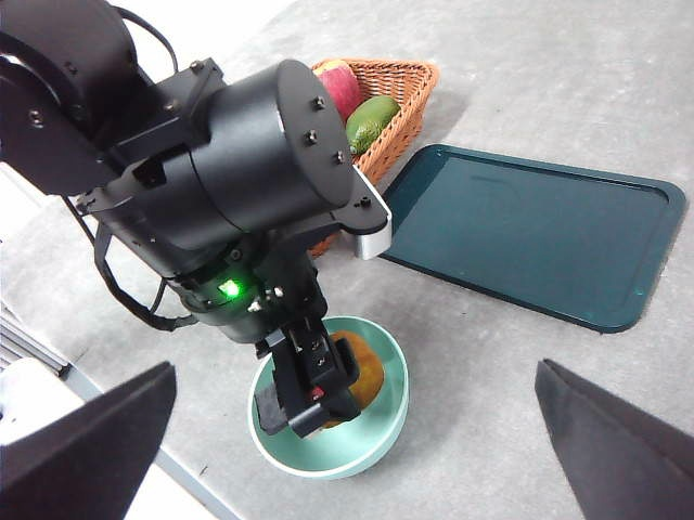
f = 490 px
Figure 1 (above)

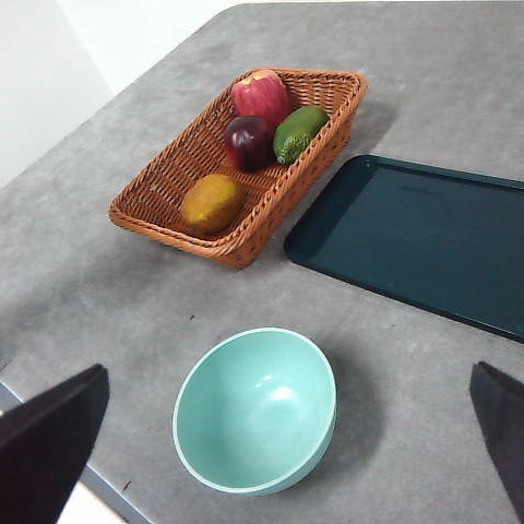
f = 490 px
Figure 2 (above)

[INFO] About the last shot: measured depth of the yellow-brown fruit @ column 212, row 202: 50.8 centimetres
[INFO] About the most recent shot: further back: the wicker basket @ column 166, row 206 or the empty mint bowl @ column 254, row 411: the wicker basket
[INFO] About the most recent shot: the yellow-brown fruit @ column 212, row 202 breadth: 7.0 centimetres
